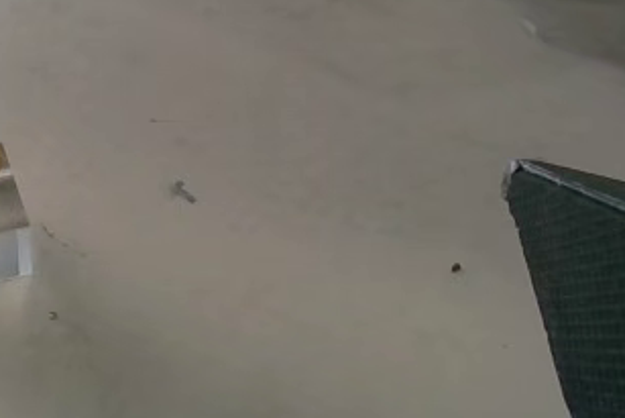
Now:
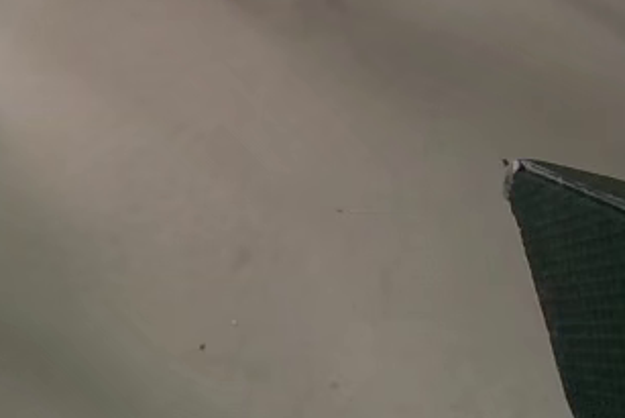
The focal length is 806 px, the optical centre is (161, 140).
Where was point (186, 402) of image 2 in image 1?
out of view
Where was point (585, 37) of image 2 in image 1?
[376, 344]
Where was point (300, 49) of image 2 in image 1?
[28, 400]
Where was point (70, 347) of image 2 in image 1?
out of view
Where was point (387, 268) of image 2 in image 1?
out of view
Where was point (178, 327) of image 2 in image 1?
out of view
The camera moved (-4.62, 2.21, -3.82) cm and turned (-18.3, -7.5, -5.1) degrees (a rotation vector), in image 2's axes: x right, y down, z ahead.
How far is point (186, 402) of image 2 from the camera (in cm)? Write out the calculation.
Match in image 1: out of view, so can't triangulate
Estimated depth: about 17.5 cm
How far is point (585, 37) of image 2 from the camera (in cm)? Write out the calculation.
Match in image 1: (376, 344)
Lens distortion: small
With the camera's turn undone = (376, 344) rotated by (18.3, 7.5, 5.1) degrees = (477, 108)
Disparity in x = 477 - 585 = -108 px
Pixels from centre = 477 - 161 = 316 px
Depth = (focal length * move right - pixels from centre * move ahead) / disparity = (806 * (-4.62) - 316 * (-3.82)) / (-108) = (-3723.72 - (-1207.12)) / (-108) = -2516.6 / (-108) = 23.3 cm
